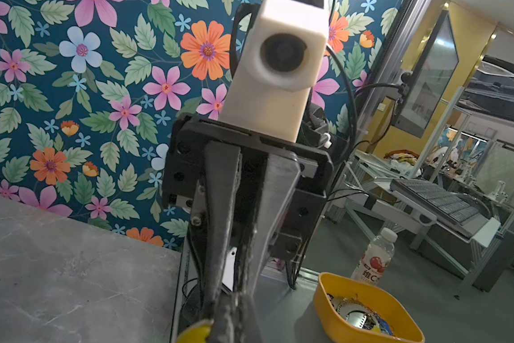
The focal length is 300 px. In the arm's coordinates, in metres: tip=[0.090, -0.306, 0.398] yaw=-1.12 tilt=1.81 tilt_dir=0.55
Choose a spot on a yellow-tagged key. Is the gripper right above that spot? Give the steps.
Yellow-tagged key: at (192, 337)
Spot straight below the gripper: (235, 315)
Gap right in the picture: about -0.012 m
Gap up in the picture: about -0.012 m
Picture right, in the arm's axes = (cos(yaw), sin(yaw)) = (cos(-1.12), sin(-1.12)) = (0.436, -0.900)
Picture up, in the arm's axes = (-sin(yaw), cos(yaw)) = (0.900, 0.436)
Move = gap right * picture right + gap up * picture up = -0.012 * (0.436, -0.900) + (-0.012) * (0.900, 0.436) = (-0.016, 0.006) m
New position = tip + move = (0.090, -0.306) + (-0.016, 0.006) = (0.074, -0.300) m
Distance to move = sqrt((-0.016)^2 + 0.006^2) = 0.017 m
Lined up (within 0.02 m)? 0.017 < 0.02, so yes
